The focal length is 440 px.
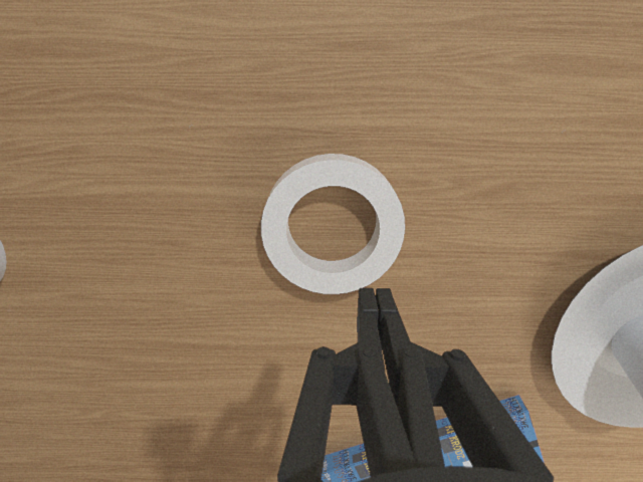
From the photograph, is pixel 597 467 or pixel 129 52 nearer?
pixel 129 52

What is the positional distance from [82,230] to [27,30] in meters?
0.156

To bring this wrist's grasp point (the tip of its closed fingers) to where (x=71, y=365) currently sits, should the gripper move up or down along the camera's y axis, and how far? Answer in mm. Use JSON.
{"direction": "down", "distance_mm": 94}

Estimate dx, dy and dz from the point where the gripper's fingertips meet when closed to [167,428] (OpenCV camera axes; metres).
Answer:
(-0.186, 0.170, 0.272)

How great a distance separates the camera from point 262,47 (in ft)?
1.058

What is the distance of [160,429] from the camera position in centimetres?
46.3

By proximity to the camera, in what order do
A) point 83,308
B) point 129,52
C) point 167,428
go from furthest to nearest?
1. point 167,428
2. point 83,308
3. point 129,52

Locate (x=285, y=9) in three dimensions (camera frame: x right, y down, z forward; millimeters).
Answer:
(-26, -166, 313)

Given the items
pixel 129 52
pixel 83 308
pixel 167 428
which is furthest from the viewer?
pixel 167 428

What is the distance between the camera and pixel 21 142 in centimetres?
34.7

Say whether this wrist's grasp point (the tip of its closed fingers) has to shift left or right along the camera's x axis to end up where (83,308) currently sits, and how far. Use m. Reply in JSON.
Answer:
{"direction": "left", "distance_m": 0.244}

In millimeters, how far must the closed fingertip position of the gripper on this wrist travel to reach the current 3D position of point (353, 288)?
183

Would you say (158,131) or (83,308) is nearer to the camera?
(158,131)

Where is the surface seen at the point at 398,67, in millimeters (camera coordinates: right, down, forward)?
(58, -131, 329)

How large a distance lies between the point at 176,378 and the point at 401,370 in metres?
0.356

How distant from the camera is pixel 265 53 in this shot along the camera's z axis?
324mm

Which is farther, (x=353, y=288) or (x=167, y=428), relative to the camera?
(x=167, y=428)

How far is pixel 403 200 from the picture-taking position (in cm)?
36.9

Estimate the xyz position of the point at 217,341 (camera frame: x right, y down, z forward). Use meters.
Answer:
(-0.100, 0.098, 0.421)

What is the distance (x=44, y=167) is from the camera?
1.164ft

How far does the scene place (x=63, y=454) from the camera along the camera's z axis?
1.559ft

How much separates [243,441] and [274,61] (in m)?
0.382

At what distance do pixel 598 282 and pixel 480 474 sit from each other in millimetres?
375

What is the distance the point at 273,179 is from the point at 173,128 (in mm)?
88

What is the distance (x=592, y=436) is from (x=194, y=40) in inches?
21.62

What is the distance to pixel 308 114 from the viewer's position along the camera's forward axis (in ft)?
1.119

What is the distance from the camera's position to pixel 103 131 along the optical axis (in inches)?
13.56
